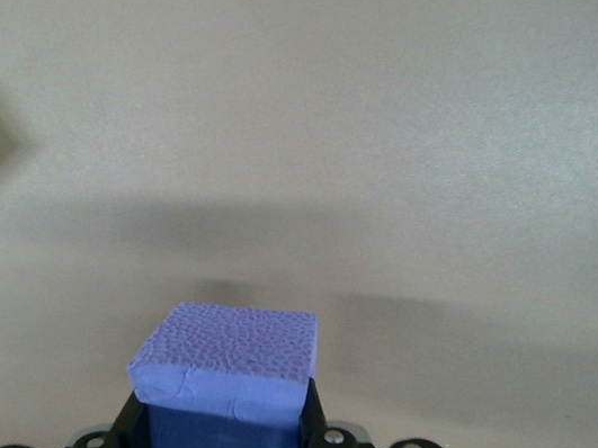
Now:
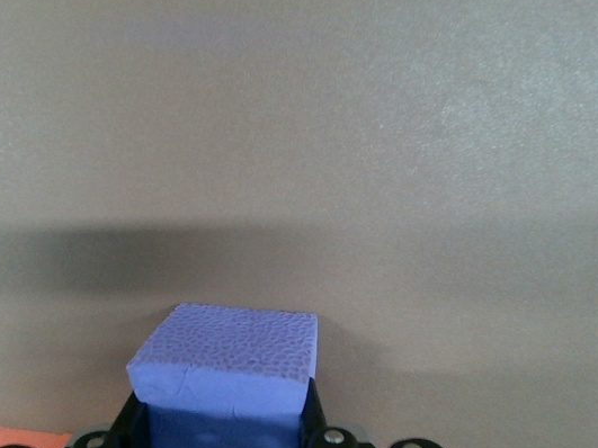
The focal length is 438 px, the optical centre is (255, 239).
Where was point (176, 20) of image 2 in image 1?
[7, 288]
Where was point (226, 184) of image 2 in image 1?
[31, 374]
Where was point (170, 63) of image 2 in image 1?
[5, 308]
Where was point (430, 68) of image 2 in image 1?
[124, 335]
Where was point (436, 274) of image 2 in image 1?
hidden
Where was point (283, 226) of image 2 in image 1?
[57, 400]
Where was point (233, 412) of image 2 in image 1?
moved
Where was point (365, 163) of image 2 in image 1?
[95, 376]
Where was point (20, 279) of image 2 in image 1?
out of view
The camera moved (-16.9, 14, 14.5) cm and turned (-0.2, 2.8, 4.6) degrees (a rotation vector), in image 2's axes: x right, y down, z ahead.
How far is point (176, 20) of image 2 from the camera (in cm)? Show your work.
In image 1: (7, 288)
Lens distortion: small
With the camera's turn undone = (7, 288) rotated by (0.2, -2.8, -4.6) degrees = (-17, 309)
Disparity in y = 309 - 20 = 289 px
Pixels from centre = 309 - 239 = 70 px
Depth = (focal length * move down - pixels from centre * move ahead) / disparity = (438 * 14 - 70 * 14.5) / 289 = (6132 - 1015) / 289 = 5117 / 289 = 17.7 cm
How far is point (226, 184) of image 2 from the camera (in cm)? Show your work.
In image 1: (31, 374)
Lens distortion: small
With the camera's turn undone = (31, 374) rotated by (0.2, -2.8, -4.6) degrees = (16, 395)
Disparity in y = 395 - 184 = 211 px
Pixels from centre = 395 - 239 = 156 px
Depth = (focal length * move down - pixels from centre * move ahead) / disparity = (438 * 14 - 156 * 14.5) / 211 = (6132 - 2262) / 211 = 3870 / 211 = 18.3 cm
